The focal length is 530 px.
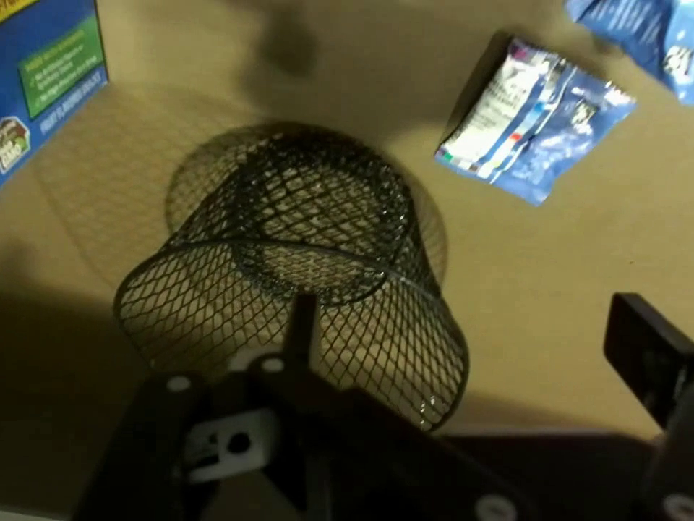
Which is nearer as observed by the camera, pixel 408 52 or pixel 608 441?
pixel 408 52

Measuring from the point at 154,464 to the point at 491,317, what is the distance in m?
0.342

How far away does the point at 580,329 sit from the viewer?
399 mm

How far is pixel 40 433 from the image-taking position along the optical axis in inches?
21.11

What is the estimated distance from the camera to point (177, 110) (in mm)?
295

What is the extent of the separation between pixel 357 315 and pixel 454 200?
130 millimetres

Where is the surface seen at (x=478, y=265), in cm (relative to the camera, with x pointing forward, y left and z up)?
(35.9, -9.0, -0.3)

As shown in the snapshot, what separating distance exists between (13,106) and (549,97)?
232 millimetres

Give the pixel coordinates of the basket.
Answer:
(316, 191)

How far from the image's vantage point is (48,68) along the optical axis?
0.754 ft

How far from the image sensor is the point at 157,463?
8.7cm

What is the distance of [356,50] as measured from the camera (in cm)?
26.1

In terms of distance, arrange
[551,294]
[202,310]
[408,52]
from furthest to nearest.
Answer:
[202,310] > [551,294] > [408,52]

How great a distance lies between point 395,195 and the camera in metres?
0.318

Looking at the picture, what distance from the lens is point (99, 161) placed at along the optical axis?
0.326 m

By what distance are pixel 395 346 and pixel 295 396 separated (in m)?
0.334

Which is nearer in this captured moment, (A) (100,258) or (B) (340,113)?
(B) (340,113)

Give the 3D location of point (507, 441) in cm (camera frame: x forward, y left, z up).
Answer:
(9.3, -2.8, -3.2)
